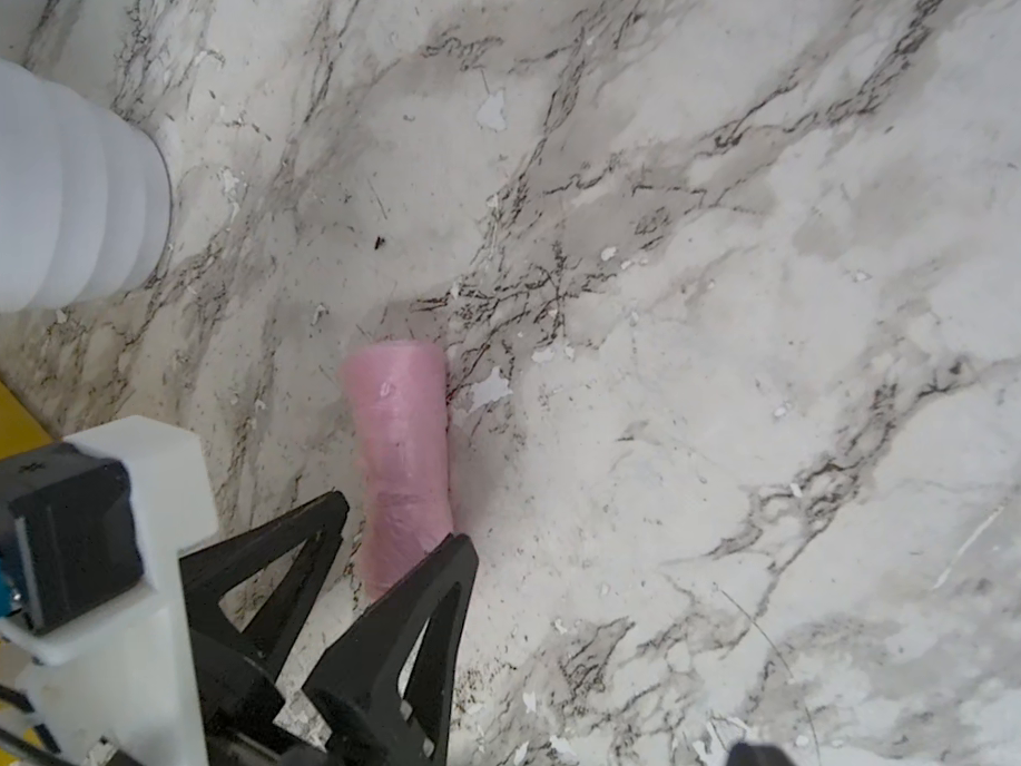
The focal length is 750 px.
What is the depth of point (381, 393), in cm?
30.3
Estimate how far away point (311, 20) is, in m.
0.362
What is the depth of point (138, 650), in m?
0.183
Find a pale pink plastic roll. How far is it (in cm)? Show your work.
Position in the image: (389, 373)
Edge pixels: (360, 472), (448, 464)
Apparent span = √((448 - 360)² + (472 - 464)²) = 88 px
True span ≈ 3.6 cm
Depth = focal length × true span / apparent span = 750 × 3.6 / 88 = 30.7 cm
